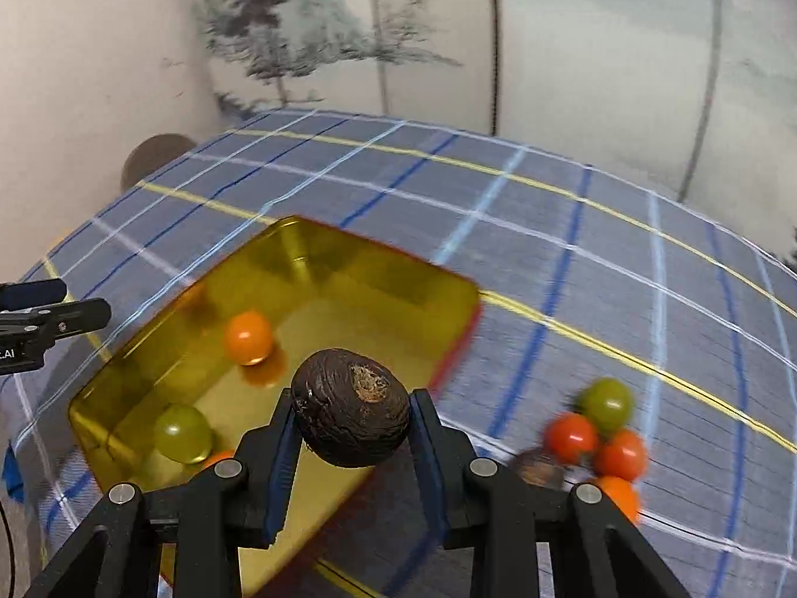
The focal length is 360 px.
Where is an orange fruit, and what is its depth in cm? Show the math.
Pixel: (250, 341)
Edges: (241, 313), (256, 363)
Size in pixels = √((256 - 241)² + (363 - 313)²) = 52 px
Actual size ≈ 3.5 cm
Distance = focal length · actual size / size in pixels = 360 · 3.5 / 52 = 24.2 cm
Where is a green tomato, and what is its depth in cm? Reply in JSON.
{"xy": [607, 402], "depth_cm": 16.5}
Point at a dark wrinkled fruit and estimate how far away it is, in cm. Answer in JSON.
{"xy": [351, 407], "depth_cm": 9.9}
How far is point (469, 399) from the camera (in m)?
0.214
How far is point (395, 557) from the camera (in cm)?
15.4
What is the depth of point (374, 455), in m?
0.100
